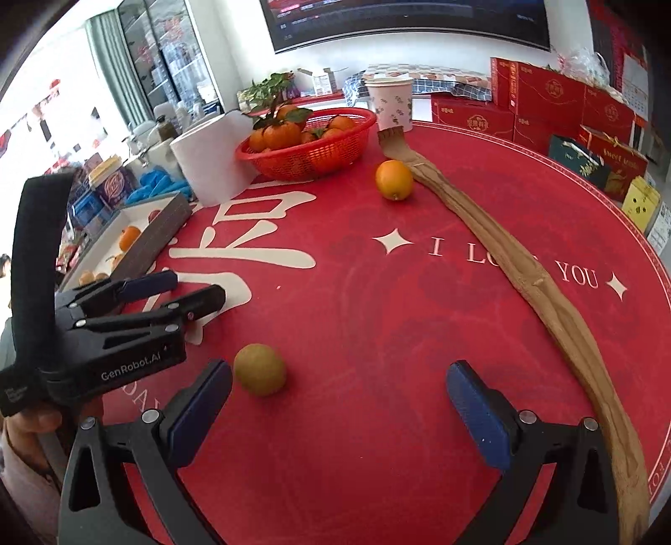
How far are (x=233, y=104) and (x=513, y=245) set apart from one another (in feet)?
7.313

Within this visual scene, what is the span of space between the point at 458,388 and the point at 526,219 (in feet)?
0.536

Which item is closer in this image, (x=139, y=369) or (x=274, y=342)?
(x=139, y=369)

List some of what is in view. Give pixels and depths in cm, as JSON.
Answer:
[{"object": "long wooden strip", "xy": [495, 252], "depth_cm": 14.8}, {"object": "red cloth", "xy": [420, 319], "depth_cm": 13.8}]

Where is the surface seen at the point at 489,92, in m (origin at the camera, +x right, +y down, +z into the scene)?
(0.829, -1.065, 0.932)

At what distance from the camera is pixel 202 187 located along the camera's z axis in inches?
10.44

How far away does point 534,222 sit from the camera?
166 millimetres

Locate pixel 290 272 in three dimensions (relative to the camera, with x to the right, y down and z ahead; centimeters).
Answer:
(-3.4, -1.0, 18.1)

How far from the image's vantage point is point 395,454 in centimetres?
9.6

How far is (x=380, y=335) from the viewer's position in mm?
137

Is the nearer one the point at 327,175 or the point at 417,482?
the point at 417,482

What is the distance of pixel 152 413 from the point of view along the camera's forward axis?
6.2 cm

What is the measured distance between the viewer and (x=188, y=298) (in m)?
0.145

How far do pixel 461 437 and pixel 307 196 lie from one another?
236mm

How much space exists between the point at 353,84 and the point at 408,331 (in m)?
1.589

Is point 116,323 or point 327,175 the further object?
point 327,175

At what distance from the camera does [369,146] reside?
0.304 m

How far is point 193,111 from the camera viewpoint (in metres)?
0.318
